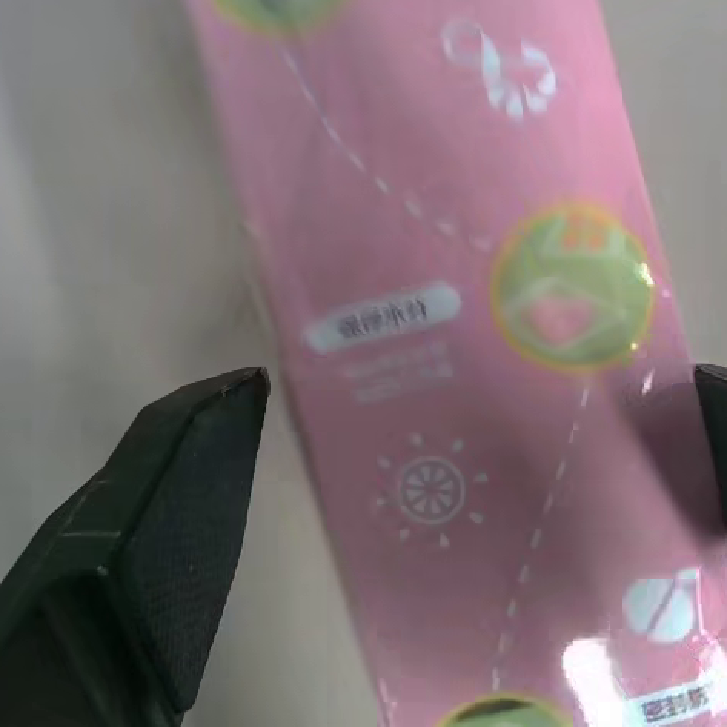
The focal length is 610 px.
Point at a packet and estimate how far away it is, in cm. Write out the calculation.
Position in the image: (472, 343)
Endpoints: (290, 407), (677, 308)
Size in pixels = sqrt((677 - 290)^2 + (407 - 308)^2) = 399 px
True size: about 5.9 cm
Depth = focal length * true size / size in pixels = 610 * 5.9 / 399 = 9.0 cm
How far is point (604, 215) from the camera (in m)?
0.089
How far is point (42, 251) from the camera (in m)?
0.113
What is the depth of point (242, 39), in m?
0.087
